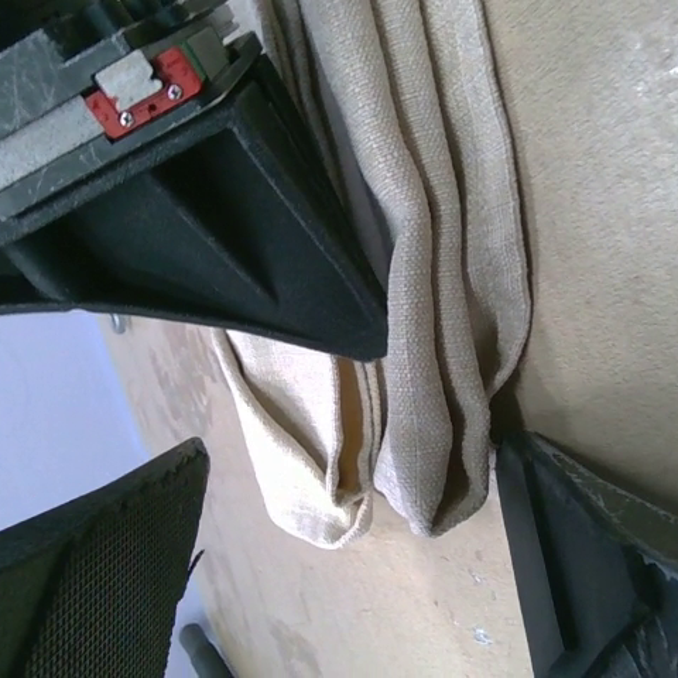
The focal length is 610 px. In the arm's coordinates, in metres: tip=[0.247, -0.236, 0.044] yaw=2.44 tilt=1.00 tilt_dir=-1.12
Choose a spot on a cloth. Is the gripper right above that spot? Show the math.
Cloth: pixel (358, 430)
Where the gripper would land: (383, 438)
Offset right in the picture ≈ -0.029 m
Offset up in the picture ≈ -0.018 m
Picture right, in the arm's axes = (cos(yaw), sin(yaw)) = (cos(2.44), sin(2.44)) = (-0.764, 0.645)
Picture up, in the arm's axes = (-sin(yaw), cos(yaw)) = (-0.645, -0.764)
Move = offset right · picture right + offset up · picture up = -0.029 · (-0.764, 0.645) + (-0.018) · (-0.645, -0.764) = (0.034, -0.005) m
Goal = tip + move = (0.247, -0.236) + (0.034, -0.005) = (0.281, -0.241) m
Length of the move = √(0.034² + (-0.005)²) = 0.034 m
Lined up (within 0.02 m)? 0.034 ≥ 0.02, so no
